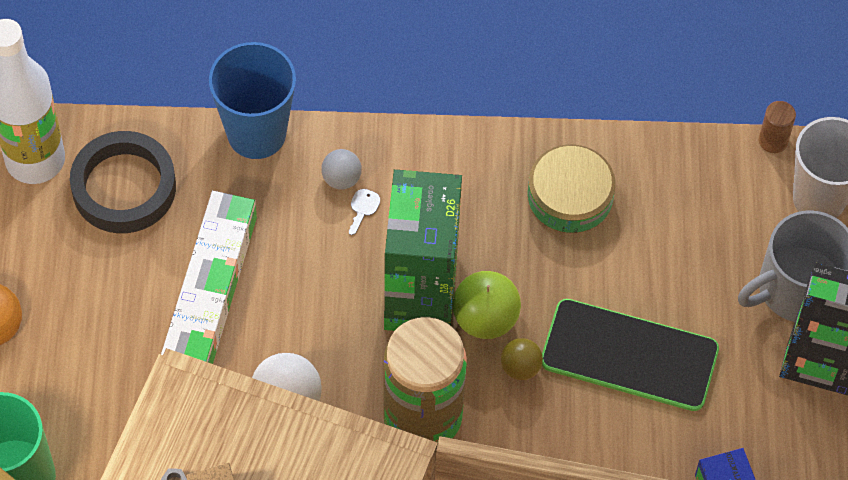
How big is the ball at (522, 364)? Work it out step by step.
Actual span ≈ 3.9 cm
Edges: (522, 338), (522, 379)
Span in pixels = 379 − 338 = 41 px
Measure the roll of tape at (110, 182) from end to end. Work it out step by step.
Actual span ≈ 10.3 cm
Edges: (70, 182), (175, 182)
Span in pixels = 175 − 70 = 105 px
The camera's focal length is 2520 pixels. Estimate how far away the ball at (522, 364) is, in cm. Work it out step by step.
Distance = focal length × actual span / span in pixels = 2520 × 3.9 / 41 = 239.7 cm
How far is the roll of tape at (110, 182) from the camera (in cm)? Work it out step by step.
Distance = focal length × actual span / span in pixels = 2520 × 10.3 / 105 = 247.2 cm
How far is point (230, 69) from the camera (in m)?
2.472
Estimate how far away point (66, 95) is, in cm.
336.0
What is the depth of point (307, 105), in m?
3.360
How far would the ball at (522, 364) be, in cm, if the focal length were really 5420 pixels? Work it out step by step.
Distance = focal length × actual span / span in pixels = 5420 × 3.9 / 41 = 515.6 cm
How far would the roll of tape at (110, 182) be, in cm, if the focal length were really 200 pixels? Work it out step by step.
Distance = focal length × actual span / span in pixels = 200 × 10.3 / 105 = 19.6 cm
